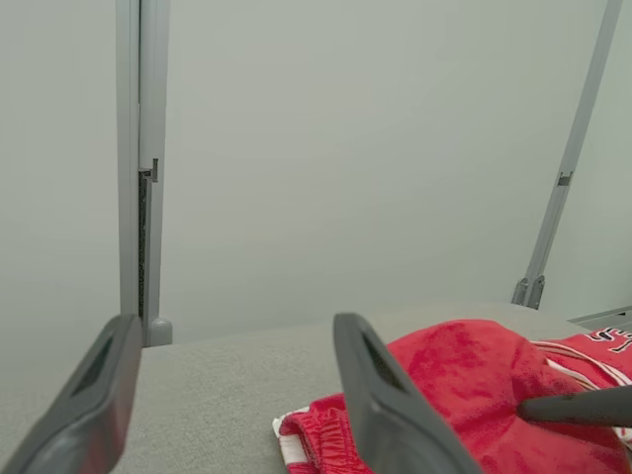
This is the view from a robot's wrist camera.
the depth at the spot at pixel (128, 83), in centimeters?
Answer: Its depth is about 64.3 cm.
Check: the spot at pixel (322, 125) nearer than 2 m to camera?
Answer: Yes.
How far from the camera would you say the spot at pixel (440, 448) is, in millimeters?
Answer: The depth is 72 mm.
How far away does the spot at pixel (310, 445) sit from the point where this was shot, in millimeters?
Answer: Depth: 287 mm.
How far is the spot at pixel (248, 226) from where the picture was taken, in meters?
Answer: It's 0.817 m away.
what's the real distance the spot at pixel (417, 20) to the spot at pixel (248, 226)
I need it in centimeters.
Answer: Roughly 45.6 cm in a straight line.
